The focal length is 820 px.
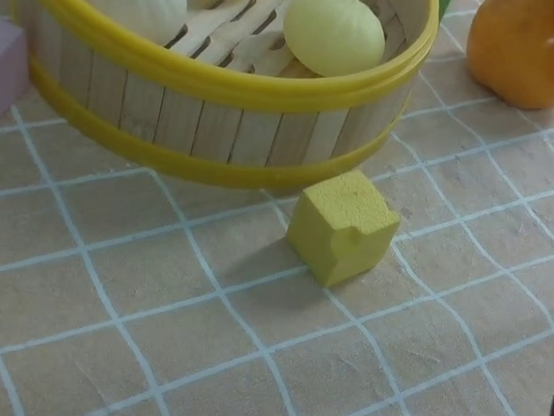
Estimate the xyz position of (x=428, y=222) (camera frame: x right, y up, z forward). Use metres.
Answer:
(0.078, -0.008, 0.421)

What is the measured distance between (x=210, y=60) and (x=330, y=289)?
0.13 meters

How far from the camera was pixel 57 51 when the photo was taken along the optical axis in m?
0.38

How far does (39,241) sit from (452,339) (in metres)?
0.19

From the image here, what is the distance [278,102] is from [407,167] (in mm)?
107

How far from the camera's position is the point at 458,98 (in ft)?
1.64

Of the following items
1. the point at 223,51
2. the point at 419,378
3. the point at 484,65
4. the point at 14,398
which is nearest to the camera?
the point at 14,398

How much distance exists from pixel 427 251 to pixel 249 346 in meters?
0.11

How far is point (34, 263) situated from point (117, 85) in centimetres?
8.8

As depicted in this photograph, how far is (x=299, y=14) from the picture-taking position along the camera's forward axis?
1.387ft

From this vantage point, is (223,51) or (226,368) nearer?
(226,368)

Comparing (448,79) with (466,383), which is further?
(448,79)

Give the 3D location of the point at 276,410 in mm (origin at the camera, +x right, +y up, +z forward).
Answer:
(0, -81, 325)

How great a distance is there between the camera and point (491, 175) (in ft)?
1.50

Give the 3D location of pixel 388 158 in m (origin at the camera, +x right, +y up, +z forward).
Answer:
(0.061, 0.027, 0.445)

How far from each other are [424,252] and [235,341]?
0.379ft

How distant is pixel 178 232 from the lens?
375mm

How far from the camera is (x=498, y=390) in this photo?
360 mm

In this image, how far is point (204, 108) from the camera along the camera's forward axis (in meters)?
0.37

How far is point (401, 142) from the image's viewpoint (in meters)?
0.46

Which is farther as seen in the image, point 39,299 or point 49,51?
point 49,51

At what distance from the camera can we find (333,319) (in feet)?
1.19

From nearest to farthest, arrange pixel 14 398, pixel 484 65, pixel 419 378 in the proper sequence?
pixel 14 398, pixel 419 378, pixel 484 65
